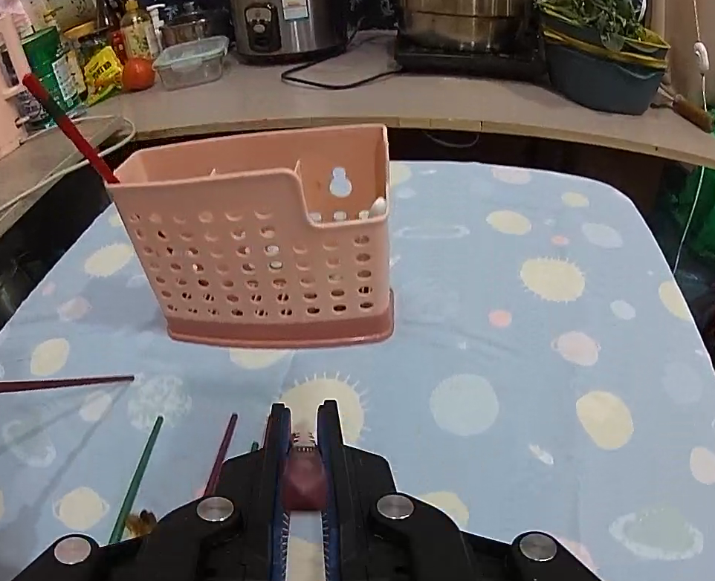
How far is the spot at pixel (x=545, y=392) from where the picture was taken, in inches? A rough figure will do. Use a full sentence.
From where the picture was taken, the spot at pixel (x=545, y=392) is about 12 in away.
If I drew a straight line from the spot at pixel (x=62, y=209) to the spot at pixel (x=618, y=316), how long would it be, in inches? A rough figure will do. Use a full sentence.
Taking depth into account, the spot at pixel (x=62, y=209) and the spot at pixel (x=618, y=316) are 33 in apart.
In this picture, how far from the camera is the spot at pixel (x=311, y=108), in inches? A rough figure will do. Use a full sentence.
The spot at pixel (x=311, y=108) has a depth from the camera of 25 in.
